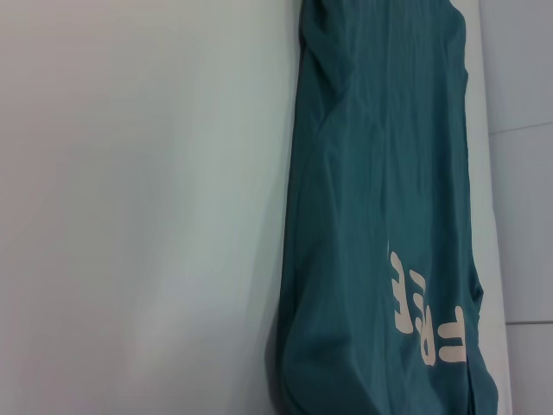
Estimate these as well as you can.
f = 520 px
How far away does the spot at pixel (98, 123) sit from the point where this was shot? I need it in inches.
Its depth is about 5.8 inches.
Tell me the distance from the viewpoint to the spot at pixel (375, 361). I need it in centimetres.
I'd say 28.6 centimetres.
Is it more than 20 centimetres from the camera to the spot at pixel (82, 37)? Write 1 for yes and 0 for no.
0
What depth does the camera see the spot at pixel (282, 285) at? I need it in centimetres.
About 23.1 centimetres from the camera.
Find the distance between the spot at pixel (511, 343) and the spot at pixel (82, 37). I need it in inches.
I get 37.1 inches.
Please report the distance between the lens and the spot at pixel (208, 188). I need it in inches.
It's about 7.4 inches away.
